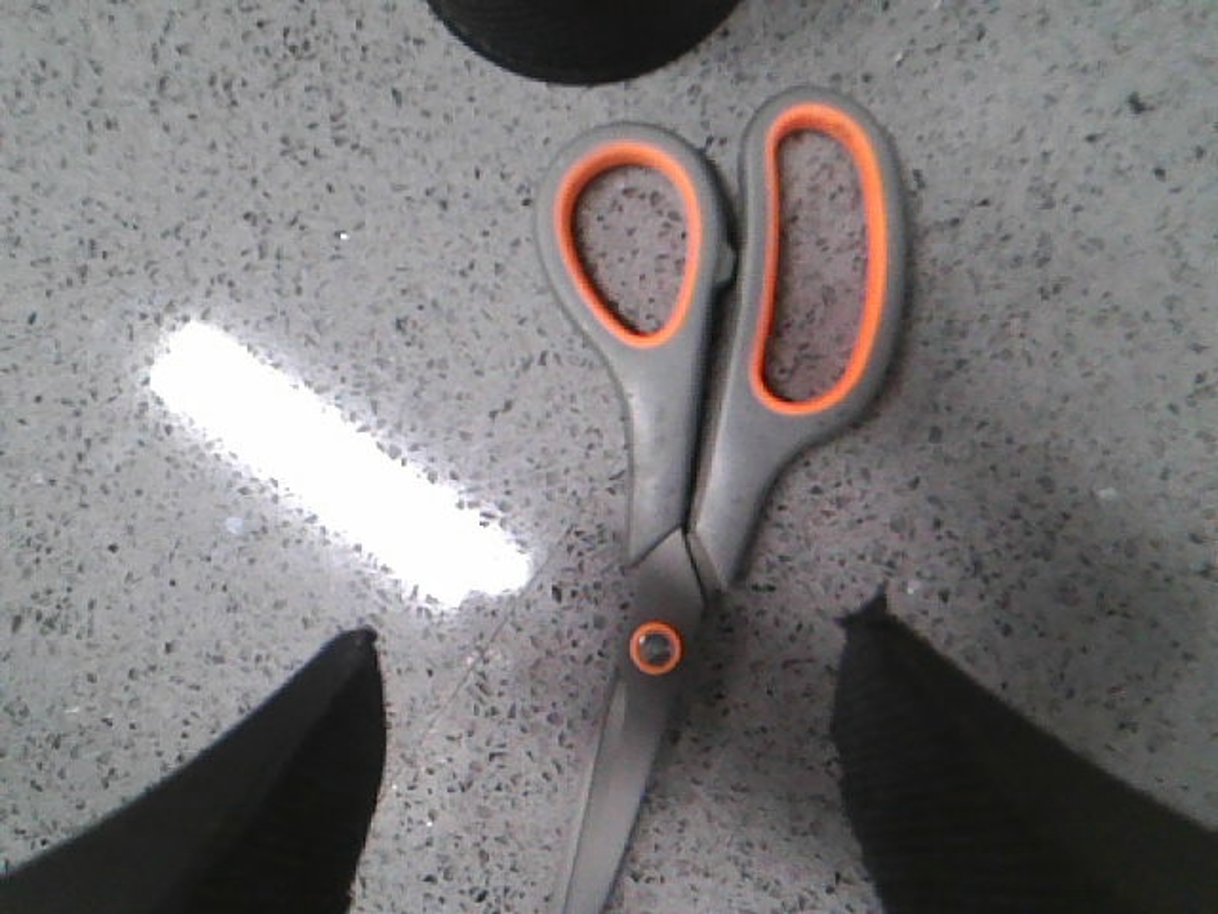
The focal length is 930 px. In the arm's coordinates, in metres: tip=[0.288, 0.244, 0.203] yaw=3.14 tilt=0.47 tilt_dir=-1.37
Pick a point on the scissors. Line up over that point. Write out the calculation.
Scissors: at (705, 465)
Where the gripper would land: (657, 624)
Error right in the image: about 0.011 m
Error up in the image: about 0.033 m
Image right, in the arm's axes = (cos(yaw), sin(yaw)) = (cos(3.14), sin(3.14)) = (-1.000, 0.002)
Image up, in the arm's axes = (-sin(yaw), cos(yaw)) = (-0.002, -1.000)
Move = error right * image right + error up * image up = 0.011 * (-1.000, 0.002) + 0.033 * (-0.002, -1.000) = (-0.011, -0.033) m
New position = tip + move = (0.288, 0.244) + (-0.011, -0.033) = (0.277, 0.211) m
Distance to move = sqrt((-0.011)^2 + (-0.033)^2) = 0.035 m
Lined up to begin with (within 0.02 m)? 0.035 >= 0.02, so no
